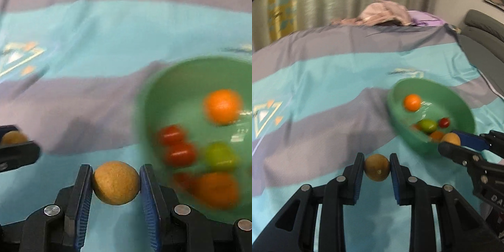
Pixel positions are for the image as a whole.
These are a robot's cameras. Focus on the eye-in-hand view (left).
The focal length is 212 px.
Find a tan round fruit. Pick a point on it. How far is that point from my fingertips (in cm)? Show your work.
Where the fingertips would meet: at (118, 173), depth ≈ 12.9 cm
Tan round fruit: at (116, 182), depth ≈ 10.7 cm
Forward = object depth - fingertip depth = 10.7 - 12.9 = -2.2 cm
Right of the fingertips ≈ -0.1 cm
Down from the fingertips ≈ -0.1 cm
Straight-line distance = √(forward² + right² + down²) = √((-2.2)² + (-0.1)² + (-0.1)²) = 2.2 cm
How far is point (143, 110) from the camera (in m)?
0.20
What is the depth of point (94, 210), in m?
0.18
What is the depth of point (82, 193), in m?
0.09
